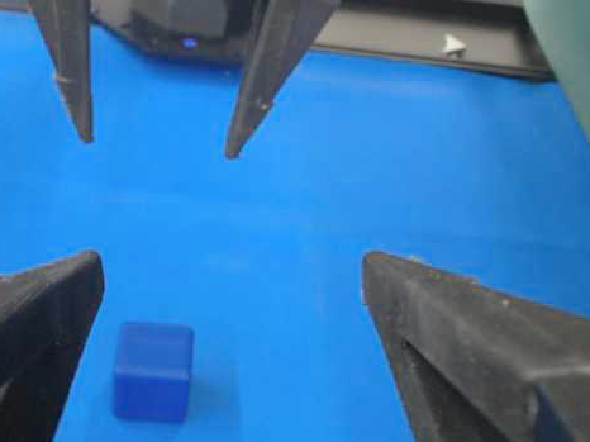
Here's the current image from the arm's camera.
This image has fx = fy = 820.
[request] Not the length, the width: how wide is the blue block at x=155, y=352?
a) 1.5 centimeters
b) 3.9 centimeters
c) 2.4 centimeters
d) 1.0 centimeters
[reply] b) 3.9 centimeters
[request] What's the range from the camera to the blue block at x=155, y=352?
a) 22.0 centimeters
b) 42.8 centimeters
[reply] b) 42.8 centimeters
